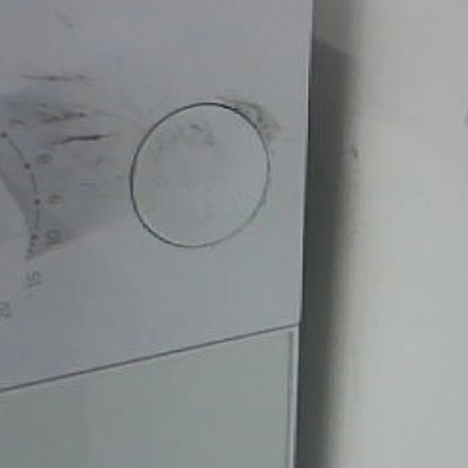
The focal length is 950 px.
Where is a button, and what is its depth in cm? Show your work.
Location: (198, 175)
Endpoints: (200, 103), (200, 246)
Size in pixels = 246 - 103 = 143 px
Actual size: about 3.4 cm
Depth = focal length * actual size / size in pixels = 950 * 3.4 / 143 = 22.6 cm
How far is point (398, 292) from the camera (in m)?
0.243
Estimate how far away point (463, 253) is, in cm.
21.6
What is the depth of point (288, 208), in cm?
24.0
